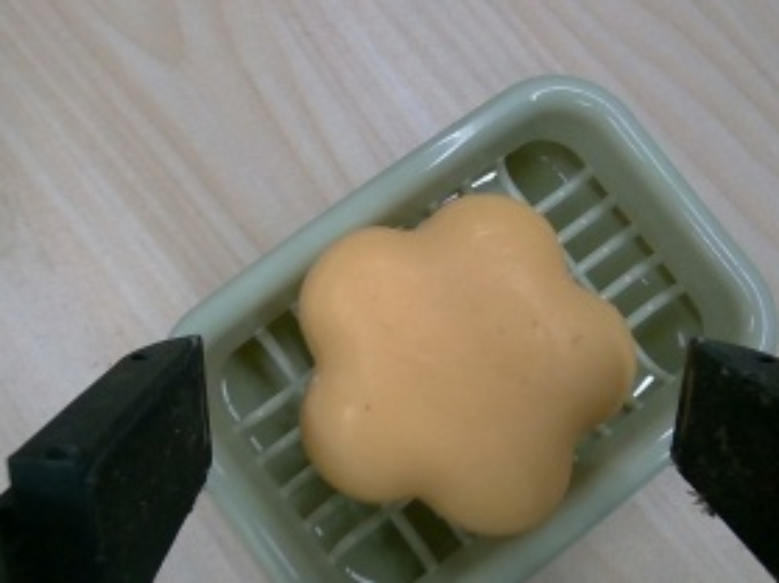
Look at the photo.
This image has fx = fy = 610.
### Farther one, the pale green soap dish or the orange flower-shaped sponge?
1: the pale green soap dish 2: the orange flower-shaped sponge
1: the pale green soap dish

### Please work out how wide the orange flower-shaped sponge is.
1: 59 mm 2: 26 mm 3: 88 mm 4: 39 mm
1: 59 mm

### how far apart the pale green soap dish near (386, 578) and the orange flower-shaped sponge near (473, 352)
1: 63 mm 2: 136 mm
1: 63 mm

